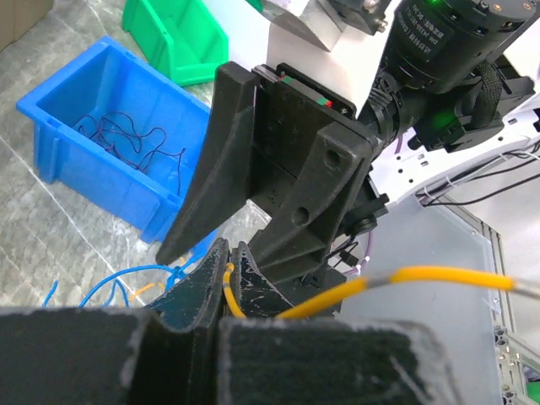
What's the distance from my viewpoint to pixel <95, 54>, in cm? Just the number.
40.1
Please tell me the depth of pixel <338, 308> as seen from the camera. (in cm) Just the number.
56.2
depth from camera for pixel <277, 158>
(in cm) Just the number.
20.9
